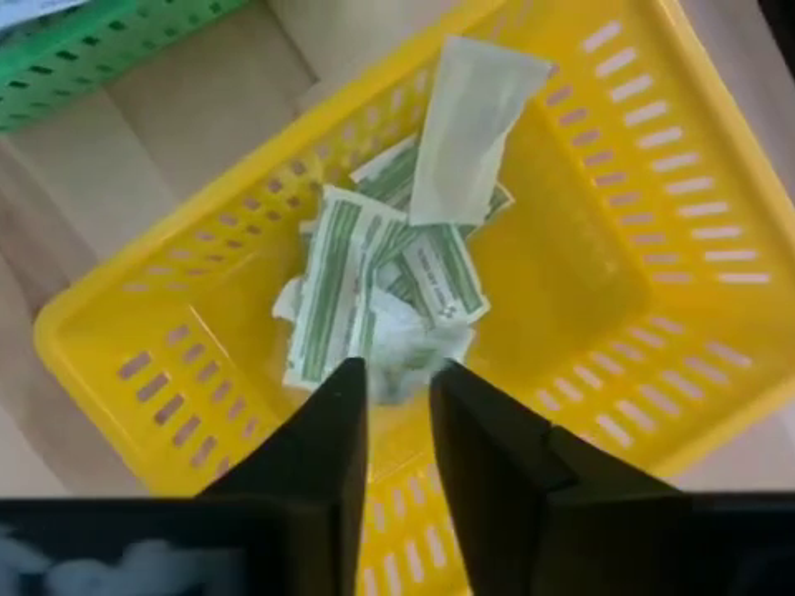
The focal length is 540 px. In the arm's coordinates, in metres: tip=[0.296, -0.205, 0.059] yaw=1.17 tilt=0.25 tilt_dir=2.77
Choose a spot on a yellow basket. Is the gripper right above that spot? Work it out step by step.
Yellow basket: at (693, 315)
Spot straight below the gripper: (395, 343)
Error right in the image ≈ 0.085 m
Error up in the image ≈ 0.009 m
Image right, in the arm's axes = (cos(yaw), sin(yaw)) = (cos(1.17), sin(1.17)) = (0.390, 0.921)
Image up, in the arm's axes = (-sin(yaw), cos(yaw)) = (-0.921, 0.390)
Move = error right * image right + error up * image up = 0.085 * (0.390, 0.921) + 0.009 * (-0.921, 0.390) = (0.025, 0.082) m
Target = tip + move = (0.296, -0.205) + (0.025, 0.082) = (0.321, -0.123) m
Distance to move = sqrt(0.025^2 + 0.082^2) = 0.086 m
Lined up (within 0.02 m)? 0.086 >= 0.02, so no
